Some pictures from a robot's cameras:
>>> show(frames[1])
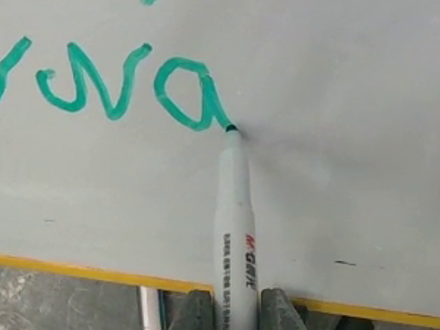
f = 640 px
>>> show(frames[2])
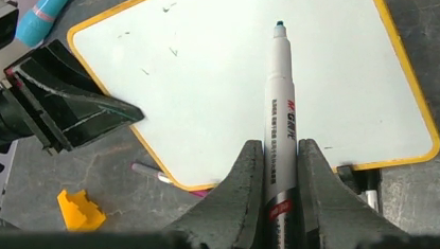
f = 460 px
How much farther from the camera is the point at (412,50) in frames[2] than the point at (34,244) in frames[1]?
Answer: 0.167 m
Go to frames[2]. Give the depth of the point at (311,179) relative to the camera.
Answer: around 0.104 m
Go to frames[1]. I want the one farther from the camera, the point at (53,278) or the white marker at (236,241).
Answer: the point at (53,278)
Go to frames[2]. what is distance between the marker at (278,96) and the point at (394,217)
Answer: around 0.291 m
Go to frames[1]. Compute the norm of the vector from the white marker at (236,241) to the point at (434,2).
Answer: around 0.072 m
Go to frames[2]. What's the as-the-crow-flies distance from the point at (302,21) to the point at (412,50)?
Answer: around 0.136 m
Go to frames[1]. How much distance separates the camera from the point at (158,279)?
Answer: around 0.232 m
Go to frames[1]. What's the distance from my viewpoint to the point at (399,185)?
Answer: around 0.185 m
